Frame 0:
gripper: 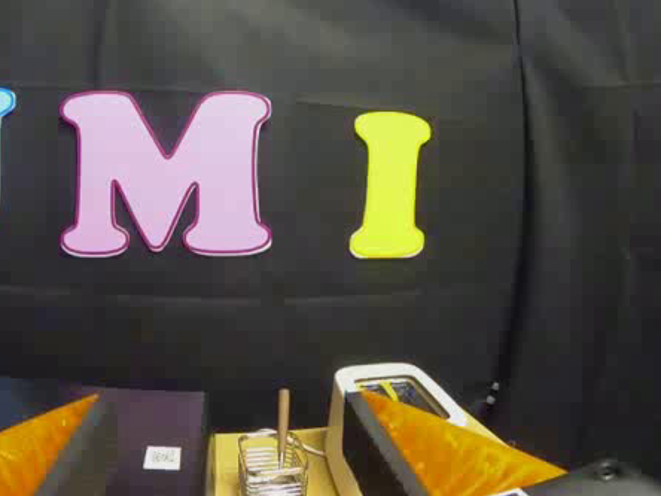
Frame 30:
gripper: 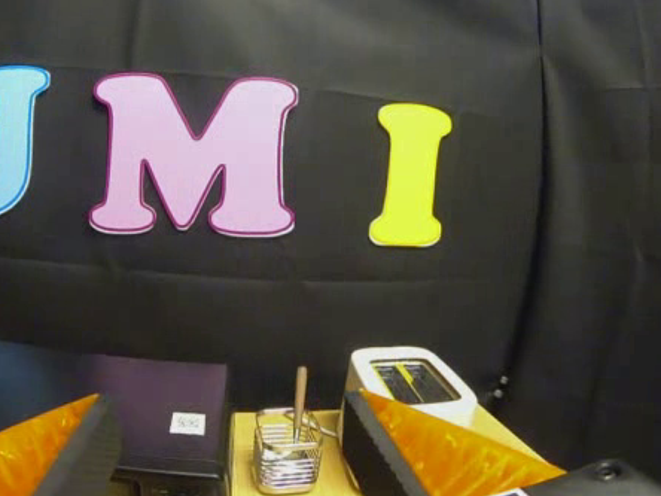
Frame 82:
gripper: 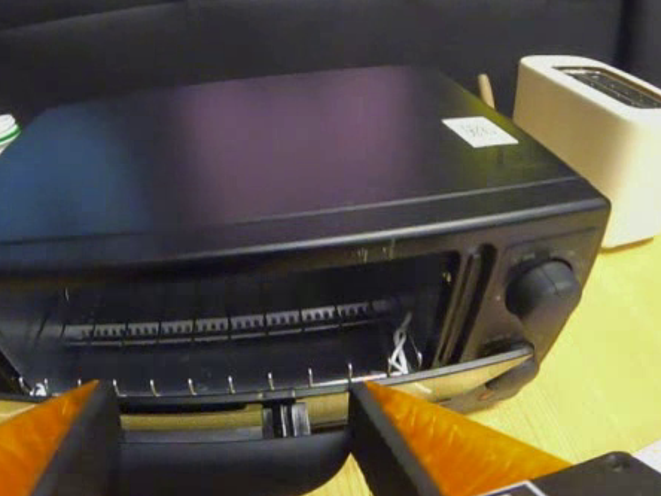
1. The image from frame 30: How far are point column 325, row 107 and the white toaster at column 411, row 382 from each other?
0.572 m.
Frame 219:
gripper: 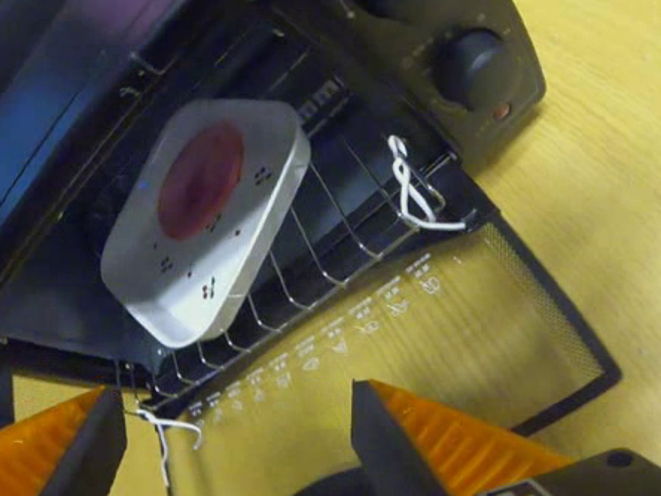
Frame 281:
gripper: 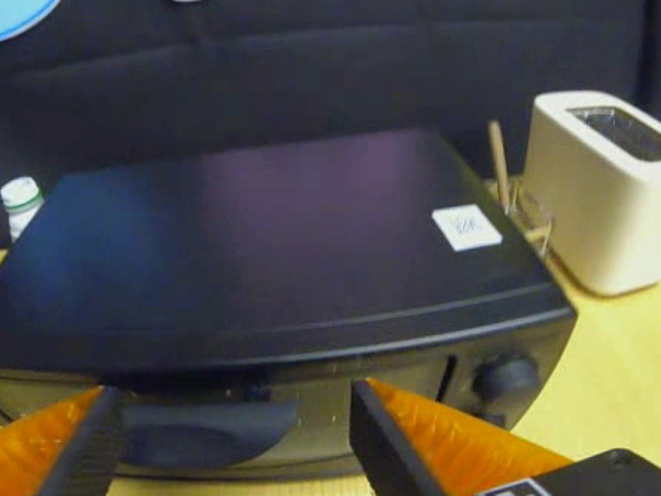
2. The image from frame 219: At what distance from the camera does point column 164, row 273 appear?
0.283 m.
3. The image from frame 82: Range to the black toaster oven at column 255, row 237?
0.181 m.
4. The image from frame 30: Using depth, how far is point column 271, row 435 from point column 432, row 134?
0.695 m.
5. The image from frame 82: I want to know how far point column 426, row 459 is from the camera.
0.108 m.
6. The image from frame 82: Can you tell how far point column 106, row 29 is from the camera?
0.541 m.
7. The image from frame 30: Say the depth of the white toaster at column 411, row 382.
0.575 m.
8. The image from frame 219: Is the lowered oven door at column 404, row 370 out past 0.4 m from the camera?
No.
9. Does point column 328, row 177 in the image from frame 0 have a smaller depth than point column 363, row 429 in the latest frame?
No.
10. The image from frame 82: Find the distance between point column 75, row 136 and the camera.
0.273 m.
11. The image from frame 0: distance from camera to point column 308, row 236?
0.870 m.
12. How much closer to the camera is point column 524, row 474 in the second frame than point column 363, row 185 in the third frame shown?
0.115 m.
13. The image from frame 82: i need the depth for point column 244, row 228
0.186 m.
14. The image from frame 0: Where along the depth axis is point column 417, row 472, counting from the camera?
0.104 m.
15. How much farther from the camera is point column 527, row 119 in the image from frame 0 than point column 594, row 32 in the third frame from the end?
0.233 m.
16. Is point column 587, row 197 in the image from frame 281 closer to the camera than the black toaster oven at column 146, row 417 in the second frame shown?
No.
